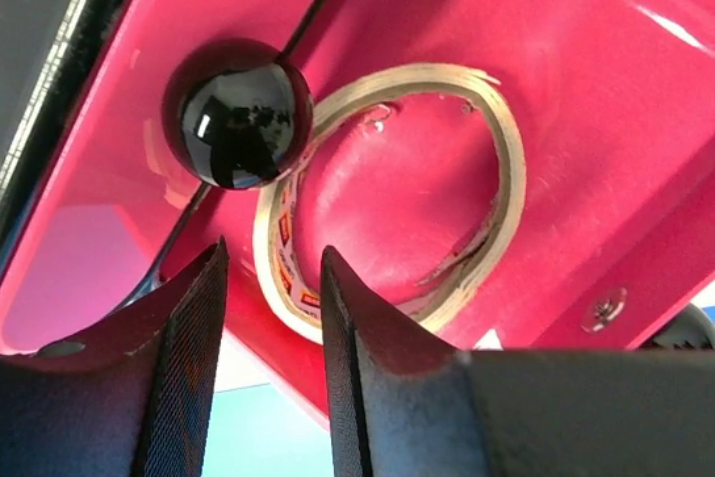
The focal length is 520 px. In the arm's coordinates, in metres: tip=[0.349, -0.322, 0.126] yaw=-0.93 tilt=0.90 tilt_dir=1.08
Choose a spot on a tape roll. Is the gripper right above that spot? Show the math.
Tape roll: at (292, 300)
Going straight down, the gripper lands at: (332, 231)
Error right in the picture ~ -0.009 m
Error up in the picture ~ -0.023 m
Picture right, in the arm's axes = (cos(yaw), sin(yaw)) = (cos(-0.93), sin(-0.93)) = (0.598, -0.802)
Picture up, in the arm's axes = (-sin(yaw), cos(yaw)) = (0.802, 0.598)
Move = error right * picture right + error up * picture up = -0.009 * (0.598, -0.802) + (-0.023) * (0.802, 0.598) = (-0.024, -0.007) m
Target = tip + move = (0.349, -0.322) + (-0.024, -0.007) = (0.325, -0.329) m
Distance to move = sqrt((-0.024)**2 + (-0.007)**2) = 0.025 m
Lined up (within 0.02 m)? 0.025 >= 0.02, so no
